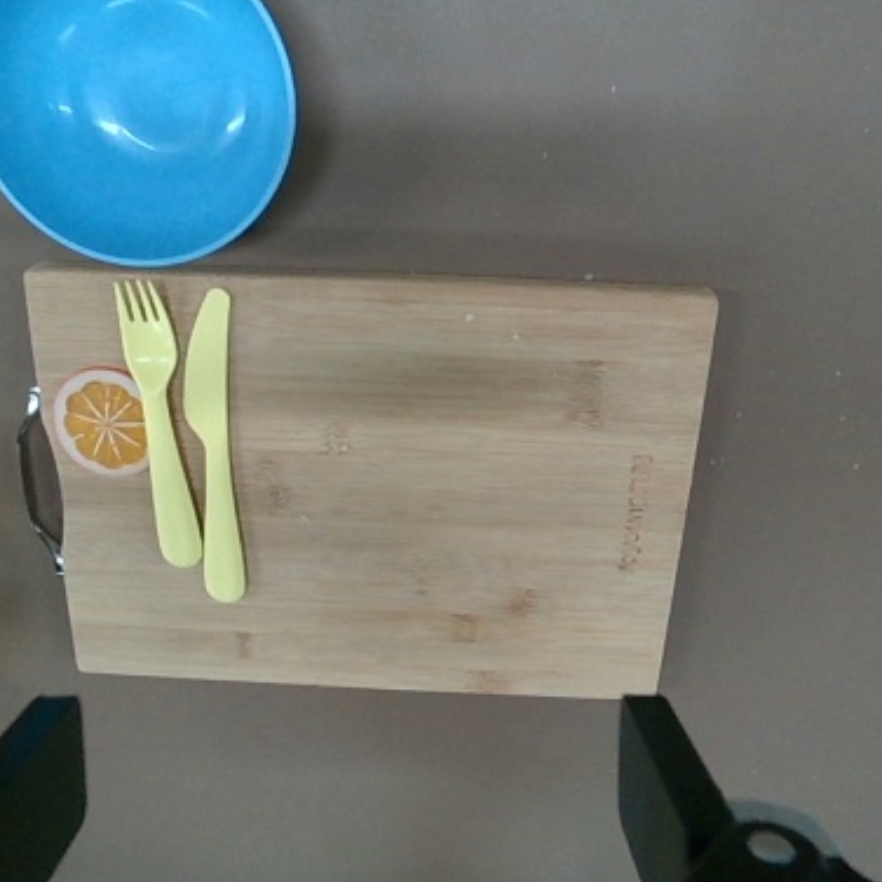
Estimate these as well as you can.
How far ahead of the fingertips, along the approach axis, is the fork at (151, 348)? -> It's 0.276 m.
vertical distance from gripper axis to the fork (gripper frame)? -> The fork is 0.049 m up.
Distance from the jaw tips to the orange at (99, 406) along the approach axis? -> 0.287 m in the pointing direction.
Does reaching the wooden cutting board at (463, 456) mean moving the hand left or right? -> Pretty sure it's right.
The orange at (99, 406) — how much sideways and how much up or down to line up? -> Translate 0.144 m to the left and 0.020 m up.
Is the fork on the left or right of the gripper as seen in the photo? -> From what I can see, left.
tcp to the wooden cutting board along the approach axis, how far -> About 0.292 m, forward only.
